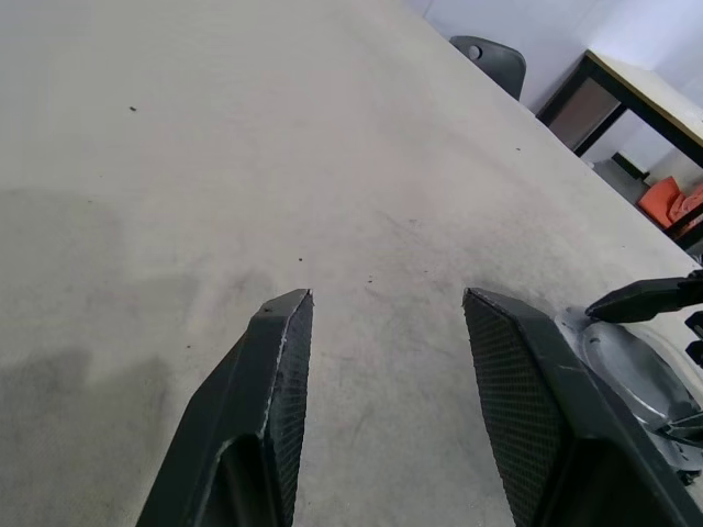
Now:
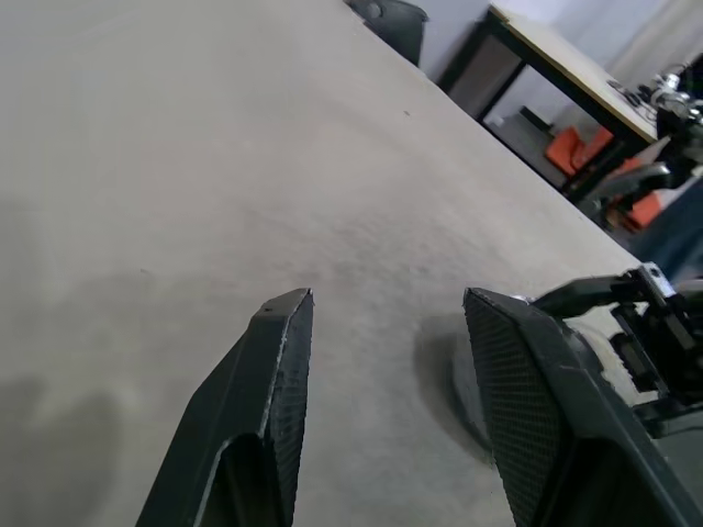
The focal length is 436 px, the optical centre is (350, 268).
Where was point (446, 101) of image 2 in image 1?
[553, 138]
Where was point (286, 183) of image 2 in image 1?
[415, 198]
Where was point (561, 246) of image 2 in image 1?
hidden
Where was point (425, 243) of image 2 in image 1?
[539, 267]
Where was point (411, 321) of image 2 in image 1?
hidden
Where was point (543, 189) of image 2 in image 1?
[651, 231]
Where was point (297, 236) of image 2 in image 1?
[426, 245]
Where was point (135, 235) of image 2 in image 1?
[300, 226]
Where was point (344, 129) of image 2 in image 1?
[462, 155]
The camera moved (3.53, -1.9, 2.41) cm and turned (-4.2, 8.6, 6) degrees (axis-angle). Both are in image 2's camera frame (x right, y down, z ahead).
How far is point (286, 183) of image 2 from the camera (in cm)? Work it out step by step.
Same point in image 1: (415, 198)
Lens distortion: small
Corrected for the turn = (415, 198) rotated by (4.2, -8.6, -6) degrees = (340, 163)
Shift in x = 340 - 286 = 54 px
Pixels from centre = 340 - 350 = -10 px
Depth = (focal length · move right - pixels from centre · move ahead) / shift = (436 · 3.53 - (-10) · 2.41) / 54 = (1539.08 - (-24.1)) / 54 = 1563.18 / 54 = 28.9 cm
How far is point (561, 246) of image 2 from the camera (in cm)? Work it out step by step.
Same point in image 1: hidden, so can't triangulate
Estimated depth ≈ 44.4 cm
